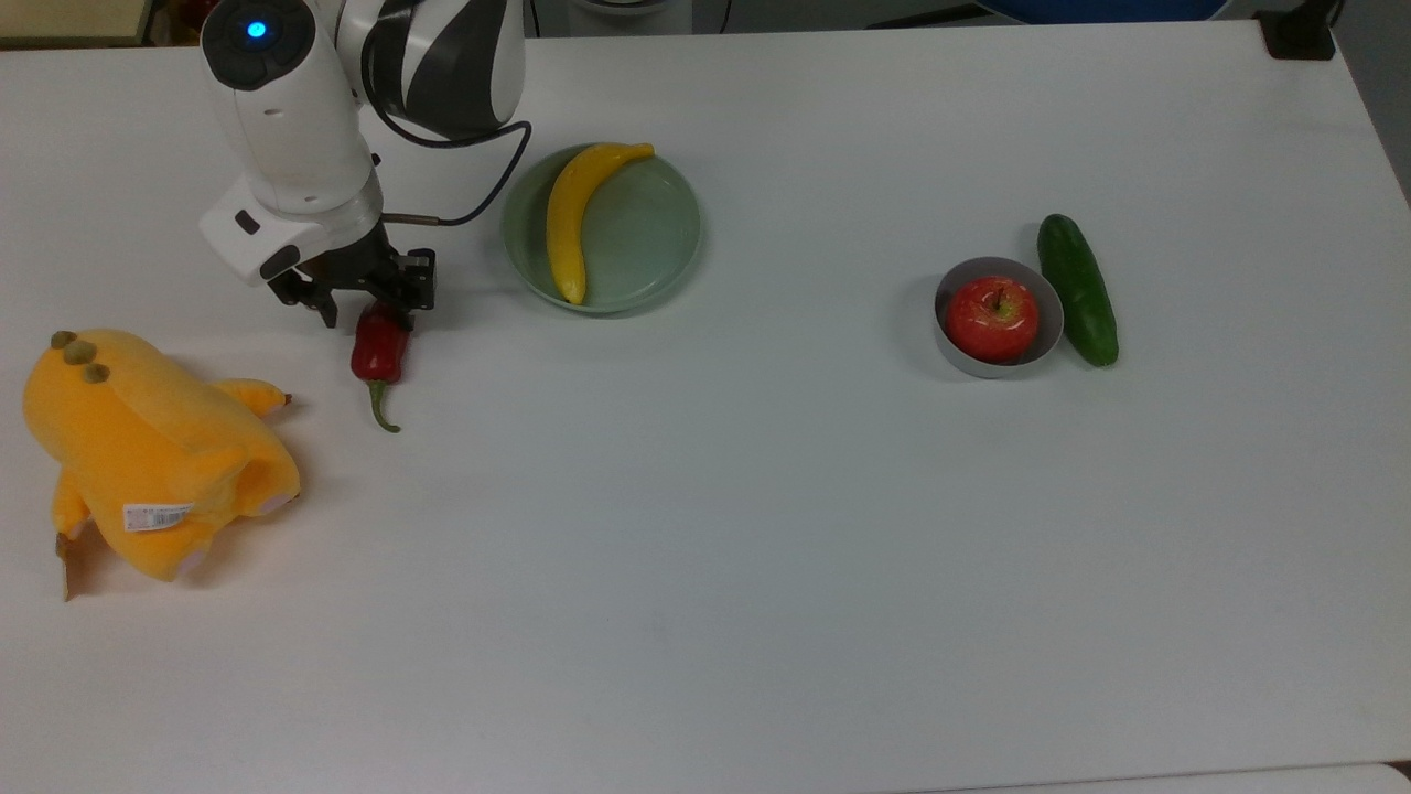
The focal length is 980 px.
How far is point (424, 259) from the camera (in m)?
0.834
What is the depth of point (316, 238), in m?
0.717
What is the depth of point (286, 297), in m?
0.856
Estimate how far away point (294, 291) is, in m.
0.858
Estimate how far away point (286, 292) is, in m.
0.851
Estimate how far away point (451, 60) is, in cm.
65.6
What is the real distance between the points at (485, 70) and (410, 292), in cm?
27.2
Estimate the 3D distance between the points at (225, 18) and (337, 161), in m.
0.108
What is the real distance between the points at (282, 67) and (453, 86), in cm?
10.9
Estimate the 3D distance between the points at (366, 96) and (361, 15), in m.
0.055
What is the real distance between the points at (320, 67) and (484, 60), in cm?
10.7
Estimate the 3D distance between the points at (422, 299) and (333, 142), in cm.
22.8
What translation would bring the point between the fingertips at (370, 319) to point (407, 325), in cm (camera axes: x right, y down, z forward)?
3.6, 0.7, -0.7
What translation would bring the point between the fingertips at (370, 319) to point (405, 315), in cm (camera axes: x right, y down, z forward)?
3.9, -0.1, -2.4
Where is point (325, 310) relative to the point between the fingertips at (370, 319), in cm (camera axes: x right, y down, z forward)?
-2.8, -0.5, -3.6
